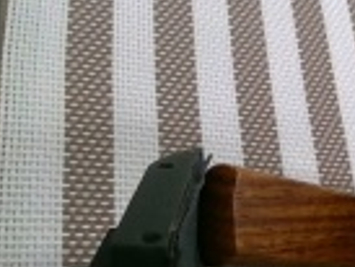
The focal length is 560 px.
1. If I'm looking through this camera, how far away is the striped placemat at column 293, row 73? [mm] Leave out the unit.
169
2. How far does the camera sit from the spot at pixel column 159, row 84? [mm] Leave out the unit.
153
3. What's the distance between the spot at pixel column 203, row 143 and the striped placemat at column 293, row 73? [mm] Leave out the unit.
41
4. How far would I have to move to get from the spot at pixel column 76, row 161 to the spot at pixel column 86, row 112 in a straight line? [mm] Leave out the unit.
13
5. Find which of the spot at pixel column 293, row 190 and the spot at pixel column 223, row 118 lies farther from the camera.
spot at pixel column 223, row 118
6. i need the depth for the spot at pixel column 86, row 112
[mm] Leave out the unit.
143
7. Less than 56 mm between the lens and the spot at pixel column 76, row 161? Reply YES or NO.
NO.
